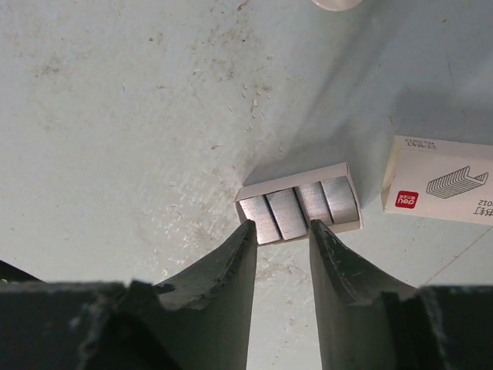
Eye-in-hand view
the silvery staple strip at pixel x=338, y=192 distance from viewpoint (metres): 0.149
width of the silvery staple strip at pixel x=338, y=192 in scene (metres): 0.012
